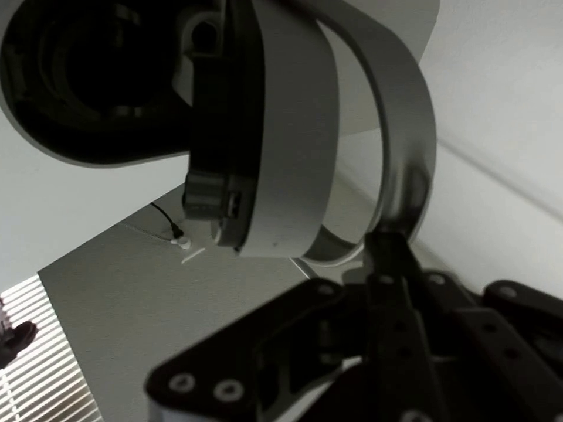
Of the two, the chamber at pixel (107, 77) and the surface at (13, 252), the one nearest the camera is the chamber at pixel (107, 77).
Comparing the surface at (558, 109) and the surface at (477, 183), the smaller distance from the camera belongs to the surface at (558, 109).
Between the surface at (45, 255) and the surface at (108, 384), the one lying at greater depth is the surface at (108, 384).
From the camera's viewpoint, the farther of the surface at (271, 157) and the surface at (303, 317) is the surface at (271, 157).
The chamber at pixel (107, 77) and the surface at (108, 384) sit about 34.3 inches from each other.
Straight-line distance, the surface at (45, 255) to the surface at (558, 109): 27.7 inches.
